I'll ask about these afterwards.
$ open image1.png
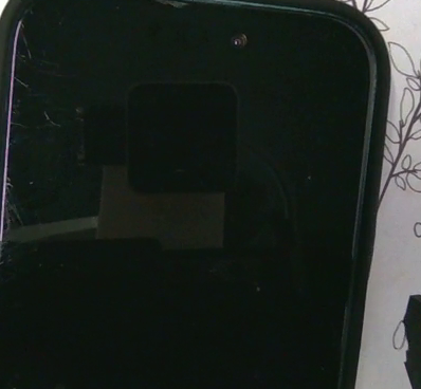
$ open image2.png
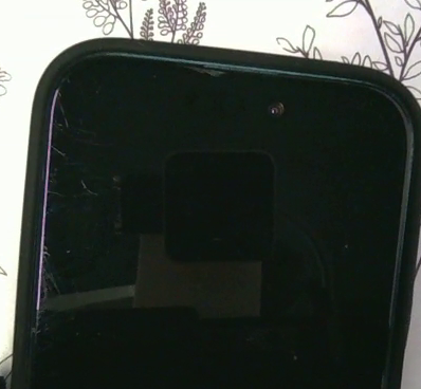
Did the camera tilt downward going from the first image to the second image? no
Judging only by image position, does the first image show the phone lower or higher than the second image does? higher
